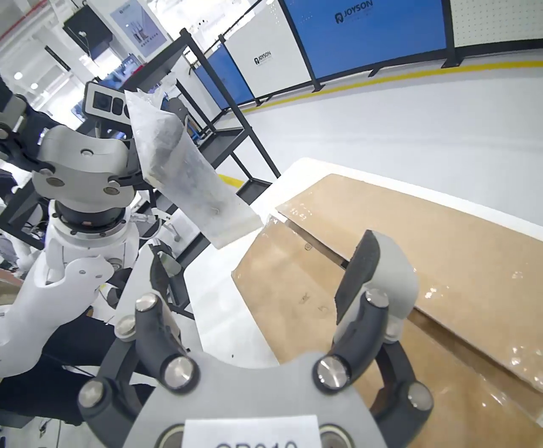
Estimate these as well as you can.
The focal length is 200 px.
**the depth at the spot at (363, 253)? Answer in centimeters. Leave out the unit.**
8.7

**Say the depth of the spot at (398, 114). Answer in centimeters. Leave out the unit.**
149.8

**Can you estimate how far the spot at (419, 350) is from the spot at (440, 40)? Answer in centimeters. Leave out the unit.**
236.6

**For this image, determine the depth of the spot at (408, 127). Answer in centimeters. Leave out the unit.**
136.6

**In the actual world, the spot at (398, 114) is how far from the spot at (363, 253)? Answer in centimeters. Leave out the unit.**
192.5

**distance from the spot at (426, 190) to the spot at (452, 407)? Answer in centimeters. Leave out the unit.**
38.8

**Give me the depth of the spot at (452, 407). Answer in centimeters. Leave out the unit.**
12.4

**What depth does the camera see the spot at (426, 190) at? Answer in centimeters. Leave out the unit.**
39.6

